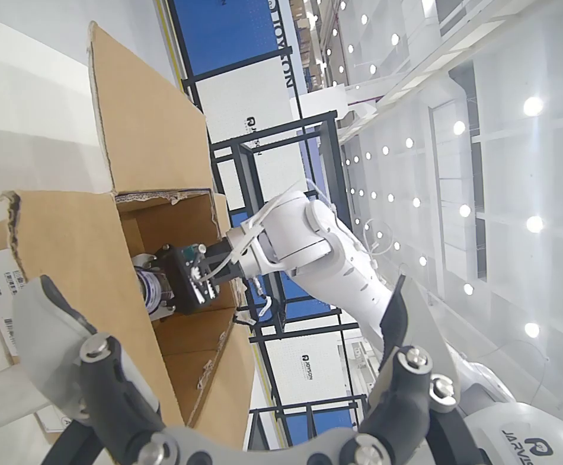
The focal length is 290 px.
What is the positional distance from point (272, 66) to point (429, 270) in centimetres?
477.5

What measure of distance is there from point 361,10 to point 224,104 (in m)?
4.24

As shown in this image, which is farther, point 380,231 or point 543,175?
point 380,231

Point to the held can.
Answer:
(150,287)

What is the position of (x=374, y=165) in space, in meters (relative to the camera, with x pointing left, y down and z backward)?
(-2.116, -1.502, -6.791)

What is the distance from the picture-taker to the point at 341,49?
19.873ft

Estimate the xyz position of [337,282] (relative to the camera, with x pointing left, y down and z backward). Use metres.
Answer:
(-0.084, 0.075, -0.428)

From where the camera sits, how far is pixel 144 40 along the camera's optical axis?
2.34 m

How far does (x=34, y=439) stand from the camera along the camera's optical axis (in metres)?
0.22

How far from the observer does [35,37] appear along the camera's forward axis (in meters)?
1.20

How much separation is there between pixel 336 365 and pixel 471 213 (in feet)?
11.50

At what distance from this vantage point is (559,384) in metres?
3.78

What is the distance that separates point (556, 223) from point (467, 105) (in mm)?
2142

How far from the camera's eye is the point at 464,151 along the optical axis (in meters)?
4.74

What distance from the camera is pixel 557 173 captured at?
364.7 centimetres

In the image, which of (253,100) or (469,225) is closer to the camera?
(253,100)

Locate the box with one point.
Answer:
[75, 243]

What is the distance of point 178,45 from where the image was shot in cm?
299.7

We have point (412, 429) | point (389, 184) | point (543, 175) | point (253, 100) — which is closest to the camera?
point (412, 429)
